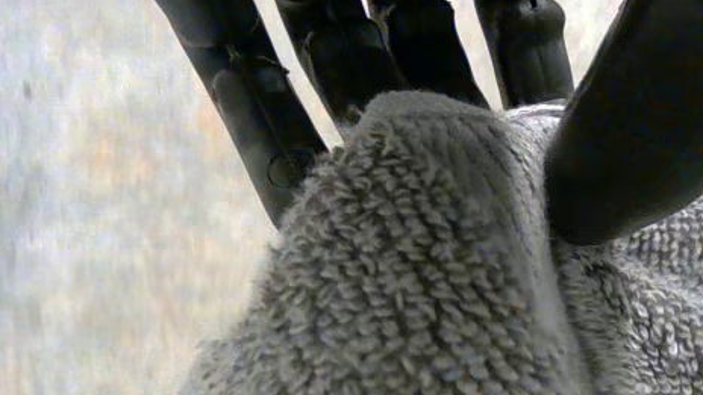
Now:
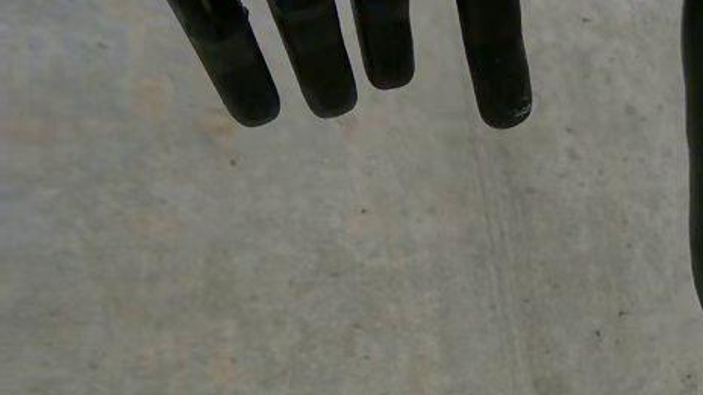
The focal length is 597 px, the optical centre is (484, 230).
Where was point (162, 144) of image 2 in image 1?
[220, 172]
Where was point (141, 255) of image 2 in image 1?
[196, 273]
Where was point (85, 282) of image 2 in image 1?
[146, 296]
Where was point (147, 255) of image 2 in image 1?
[201, 274]
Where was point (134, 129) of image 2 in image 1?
[195, 156]
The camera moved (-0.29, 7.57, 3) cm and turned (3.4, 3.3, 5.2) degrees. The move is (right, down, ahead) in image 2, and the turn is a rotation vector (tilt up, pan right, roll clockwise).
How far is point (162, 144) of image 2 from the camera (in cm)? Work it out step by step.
Same point in image 1: (220, 172)
Lens distortion: small
Corrected for the turn = (220, 172) rotated by (-3.4, -3.3, -5.2) degrees = (176, 233)
Parallax in y = 233 - 144 = 89 px
Pixels from centre = 233 - 230 = 3 px
Depth = (focal length * move down - pixels from centre * move ahead) / parallax = (597 * 7.57 - 3 * 3) / 89 = (4519.29 - 9) / 89 = 4510.29 / 89 = 50.7 cm
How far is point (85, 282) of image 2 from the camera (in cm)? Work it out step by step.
Same point in image 1: (146, 296)
Lens distortion: small
Corrected for the turn = (146, 296) rotated by (-3.4, -3.3, -5.2) degrees = (105, 369)
Parallax in y = 369 - 282 = 87 px
Pixels from centre = 369 - 230 = 139 px
Depth = (focal length * move down - pixels from centre * move ahead) / parallax = (597 * 7.57 - 139 * 3) / 87 = (4519.29 - 417) / 87 = 4102.29 / 87 = 47.2 cm
